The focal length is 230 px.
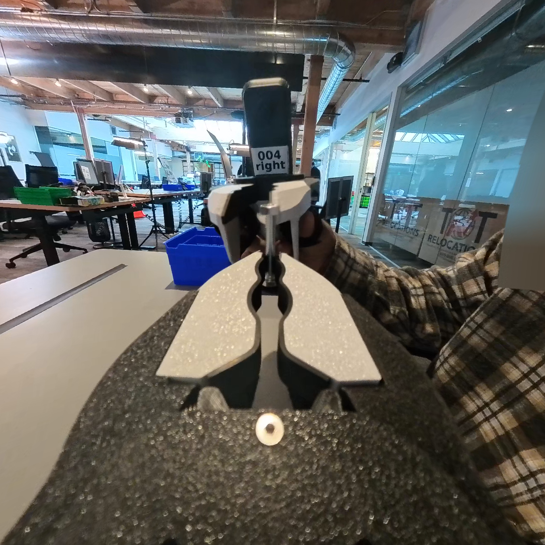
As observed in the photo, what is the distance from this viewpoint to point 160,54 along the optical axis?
3455 mm

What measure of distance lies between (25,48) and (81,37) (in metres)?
1.432

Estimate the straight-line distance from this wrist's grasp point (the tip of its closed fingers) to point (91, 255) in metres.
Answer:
0.786

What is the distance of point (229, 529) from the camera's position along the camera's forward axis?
0.037 meters

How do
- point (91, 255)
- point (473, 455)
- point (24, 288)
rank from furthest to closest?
point (91, 255) → point (24, 288) → point (473, 455)

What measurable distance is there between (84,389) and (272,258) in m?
0.291

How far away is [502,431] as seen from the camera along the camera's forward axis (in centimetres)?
24.6

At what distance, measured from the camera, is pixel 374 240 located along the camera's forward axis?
4.240 metres

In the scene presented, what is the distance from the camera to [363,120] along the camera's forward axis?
444.3cm

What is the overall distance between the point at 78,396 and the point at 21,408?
48mm

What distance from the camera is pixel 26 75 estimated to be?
3.871 meters

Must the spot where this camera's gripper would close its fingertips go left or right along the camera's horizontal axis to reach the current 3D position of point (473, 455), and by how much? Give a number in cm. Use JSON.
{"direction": "right", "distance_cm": 22.6}

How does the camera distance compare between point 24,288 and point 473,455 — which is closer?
point 473,455

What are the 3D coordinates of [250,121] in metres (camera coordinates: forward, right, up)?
(0.218, -0.021, 0.144)

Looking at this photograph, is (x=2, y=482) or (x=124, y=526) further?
(x=2, y=482)

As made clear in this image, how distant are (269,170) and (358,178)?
4949 millimetres

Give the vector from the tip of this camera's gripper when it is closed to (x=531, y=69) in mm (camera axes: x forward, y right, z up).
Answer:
(1822, 2229, 1738)

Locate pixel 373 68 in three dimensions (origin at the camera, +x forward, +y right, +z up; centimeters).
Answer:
(408.7, 180.4, 364.1)

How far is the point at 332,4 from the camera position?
2818 mm

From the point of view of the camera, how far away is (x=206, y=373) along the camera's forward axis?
2.52 inches

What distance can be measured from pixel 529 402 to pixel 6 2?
6149 millimetres

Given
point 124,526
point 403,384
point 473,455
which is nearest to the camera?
point 124,526

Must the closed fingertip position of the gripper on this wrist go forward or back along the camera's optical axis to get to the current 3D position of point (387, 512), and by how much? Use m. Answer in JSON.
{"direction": "back", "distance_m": 0.104}

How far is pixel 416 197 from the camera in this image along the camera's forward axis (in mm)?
3309

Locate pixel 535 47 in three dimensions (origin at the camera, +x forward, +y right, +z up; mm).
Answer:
(1925, 2214, 1896)

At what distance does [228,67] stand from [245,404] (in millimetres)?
4663

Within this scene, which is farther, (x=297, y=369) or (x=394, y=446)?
(x=297, y=369)
